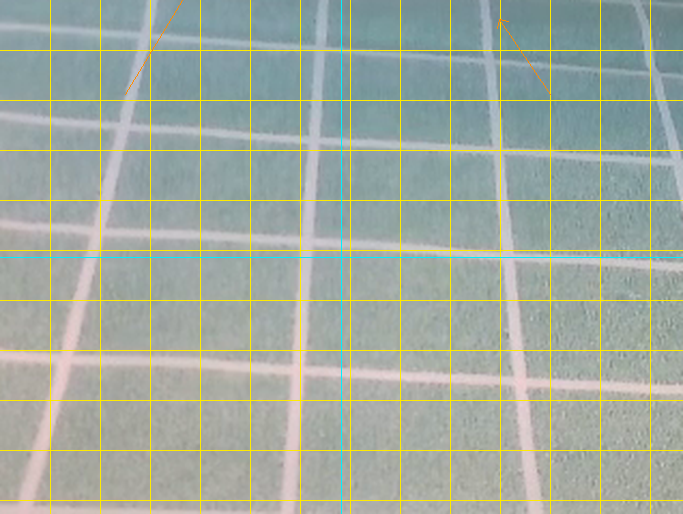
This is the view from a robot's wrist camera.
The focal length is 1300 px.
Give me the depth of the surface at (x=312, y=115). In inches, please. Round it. 13 in
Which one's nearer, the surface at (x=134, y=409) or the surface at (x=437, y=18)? The surface at (x=134, y=409)
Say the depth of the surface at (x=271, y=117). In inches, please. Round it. 13 in
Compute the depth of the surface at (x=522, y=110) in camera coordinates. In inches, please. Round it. 13 in
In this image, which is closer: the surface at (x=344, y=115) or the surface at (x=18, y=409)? The surface at (x=18, y=409)
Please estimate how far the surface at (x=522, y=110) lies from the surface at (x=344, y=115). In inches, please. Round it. 2 in
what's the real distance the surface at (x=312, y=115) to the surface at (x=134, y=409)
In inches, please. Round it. 4 in
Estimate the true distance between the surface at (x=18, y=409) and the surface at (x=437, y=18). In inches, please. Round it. 7 in
